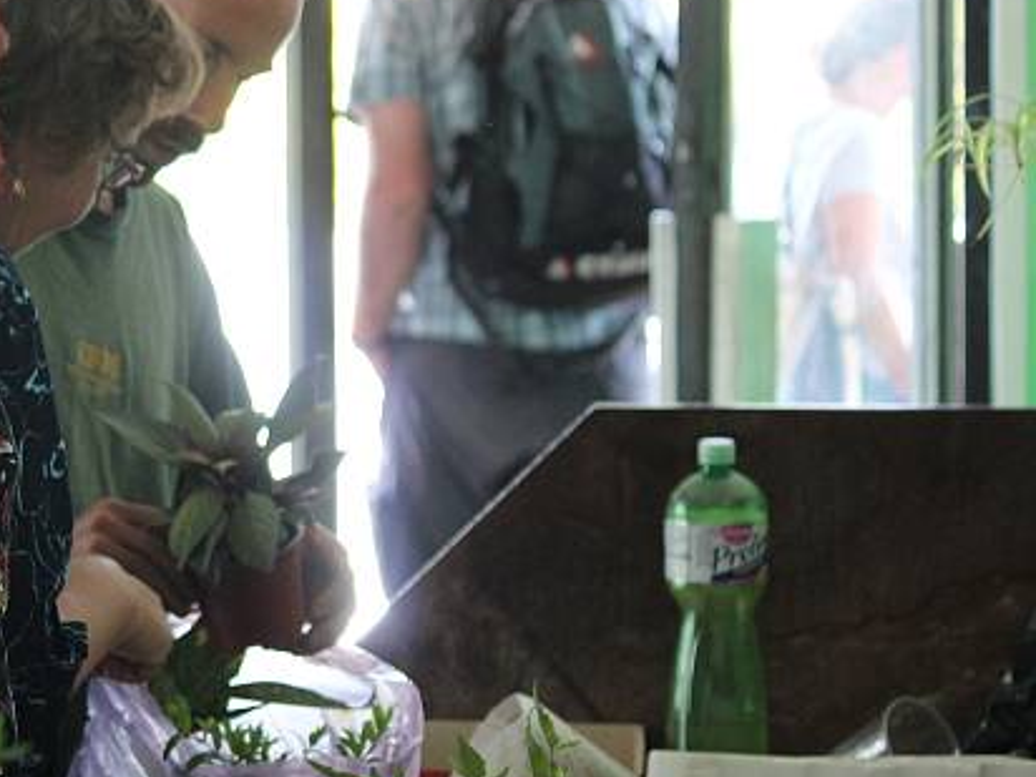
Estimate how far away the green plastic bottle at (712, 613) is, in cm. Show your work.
Edge pixels: (716, 436), (716, 753)
Real span ≈ 28.4 cm
Apparent span = 753 - 436 = 317 px
Focal length ≈ 5420 px
Depth = focal length · real span / apparent span = 5420 · 28.4 / 317 = 485.6 cm
